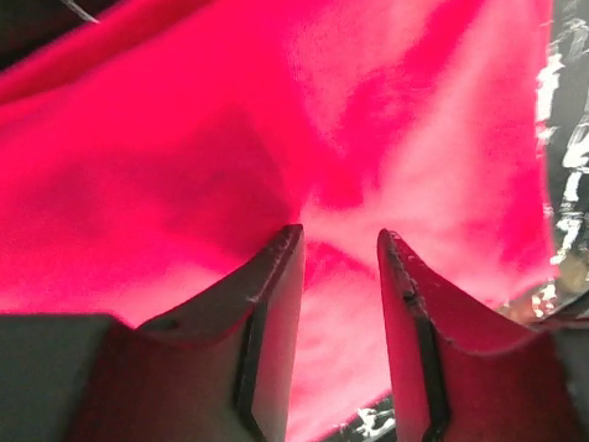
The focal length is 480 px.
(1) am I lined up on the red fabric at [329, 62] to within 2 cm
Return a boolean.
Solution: False
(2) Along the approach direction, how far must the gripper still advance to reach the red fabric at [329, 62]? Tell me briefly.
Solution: 2.4 cm forward.
